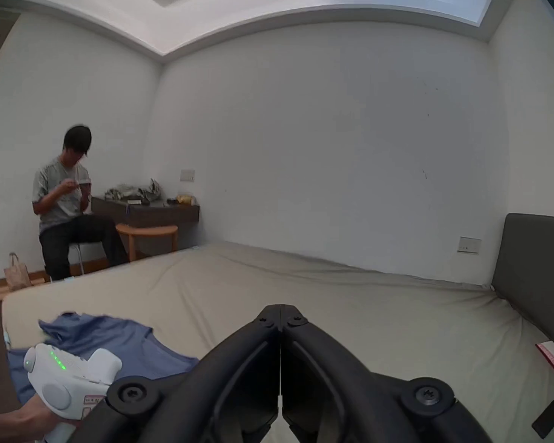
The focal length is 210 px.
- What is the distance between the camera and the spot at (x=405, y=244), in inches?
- The camera is separated from the spot at (x=405, y=244) by 45.1 in.
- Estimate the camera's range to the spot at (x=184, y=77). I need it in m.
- Measured from the camera, the spot at (x=184, y=77) is 1.734 m away.
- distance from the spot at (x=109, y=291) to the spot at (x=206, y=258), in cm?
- The direct distance between the spot at (x=109, y=291) and the spot at (x=206, y=258) works out to 59.8 cm.
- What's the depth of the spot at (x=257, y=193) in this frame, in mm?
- From the lens, the spot at (x=257, y=193) is about 1493 mm away.
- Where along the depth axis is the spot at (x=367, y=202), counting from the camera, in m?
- Looking through the camera, the spot at (x=367, y=202) is about 1.217 m away.
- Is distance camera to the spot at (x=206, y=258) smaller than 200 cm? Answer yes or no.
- Yes.
